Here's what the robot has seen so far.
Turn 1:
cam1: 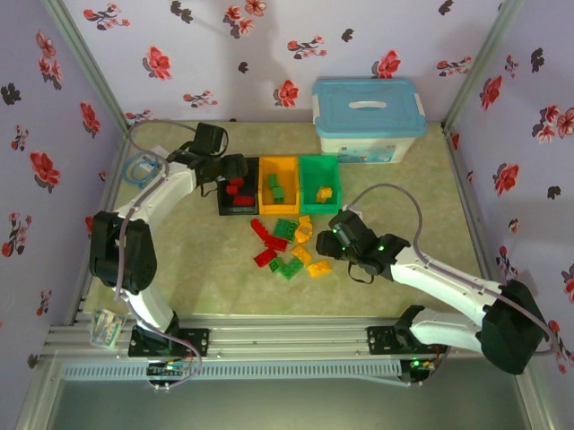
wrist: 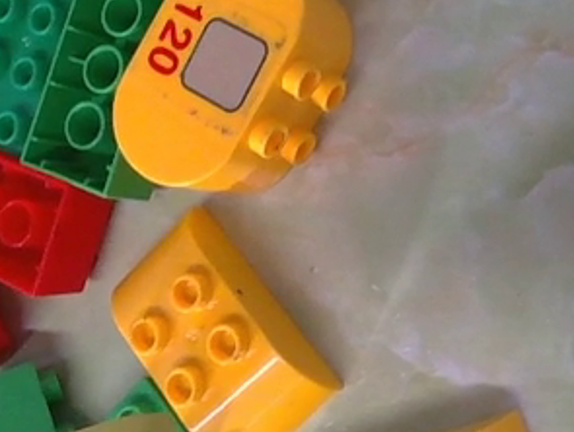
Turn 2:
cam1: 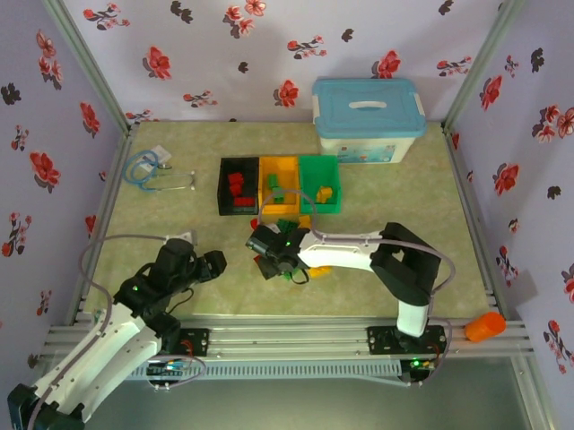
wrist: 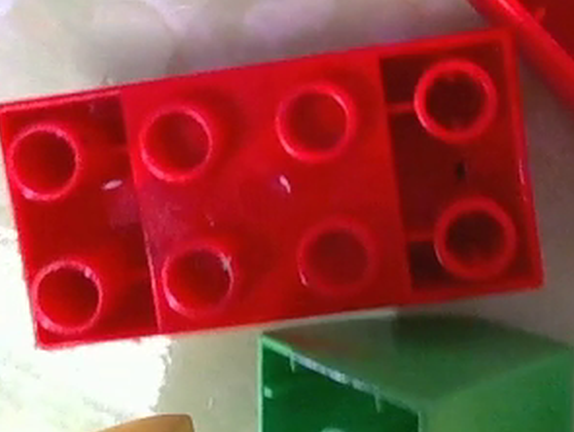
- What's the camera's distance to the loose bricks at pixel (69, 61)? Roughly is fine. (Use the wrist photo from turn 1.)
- roughly 0.22 m
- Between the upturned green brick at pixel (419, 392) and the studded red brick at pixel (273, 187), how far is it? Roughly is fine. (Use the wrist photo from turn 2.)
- roughly 0.03 m
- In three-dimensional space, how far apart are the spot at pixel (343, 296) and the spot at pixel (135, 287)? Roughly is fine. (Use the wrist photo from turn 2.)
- roughly 0.03 m
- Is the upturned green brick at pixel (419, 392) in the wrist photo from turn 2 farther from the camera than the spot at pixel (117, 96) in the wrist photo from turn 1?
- no
